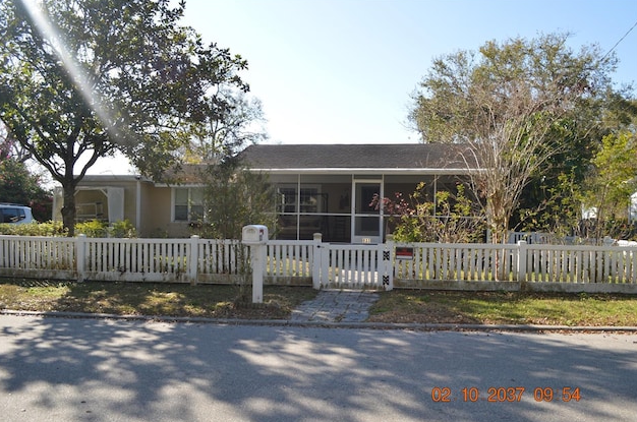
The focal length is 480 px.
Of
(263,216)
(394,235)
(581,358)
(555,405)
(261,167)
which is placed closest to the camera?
(555,405)

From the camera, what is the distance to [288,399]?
4159 mm

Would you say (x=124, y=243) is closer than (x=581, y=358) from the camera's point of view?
No

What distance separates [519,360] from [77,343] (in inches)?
208

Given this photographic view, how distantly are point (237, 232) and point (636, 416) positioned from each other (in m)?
6.02

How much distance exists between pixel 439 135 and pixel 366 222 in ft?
22.0

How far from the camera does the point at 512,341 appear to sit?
6159 mm

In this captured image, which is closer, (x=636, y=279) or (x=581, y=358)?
(x=581, y=358)

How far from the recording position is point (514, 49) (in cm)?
2562

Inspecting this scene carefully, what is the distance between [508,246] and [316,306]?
3.93 meters

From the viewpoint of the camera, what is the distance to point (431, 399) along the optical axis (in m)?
4.18

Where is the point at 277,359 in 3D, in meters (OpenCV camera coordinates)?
(-0.46, 1.66, 5.31)

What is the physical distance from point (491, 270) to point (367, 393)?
5.89 meters

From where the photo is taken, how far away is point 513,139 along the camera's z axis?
1163 cm

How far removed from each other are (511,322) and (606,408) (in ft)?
9.95

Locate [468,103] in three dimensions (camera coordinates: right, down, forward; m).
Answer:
(4.42, -3.18, 14.06)

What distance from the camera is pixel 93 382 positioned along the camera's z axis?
4.53m

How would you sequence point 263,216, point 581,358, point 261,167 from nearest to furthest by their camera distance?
point 581,358 → point 263,216 → point 261,167

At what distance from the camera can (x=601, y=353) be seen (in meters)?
5.61

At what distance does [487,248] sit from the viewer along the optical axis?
30.2 feet

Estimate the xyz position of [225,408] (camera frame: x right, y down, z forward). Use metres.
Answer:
(-0.77, 1.64, 3.96)

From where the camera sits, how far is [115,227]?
16673 mm

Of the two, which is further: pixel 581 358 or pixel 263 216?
pixel 263 216
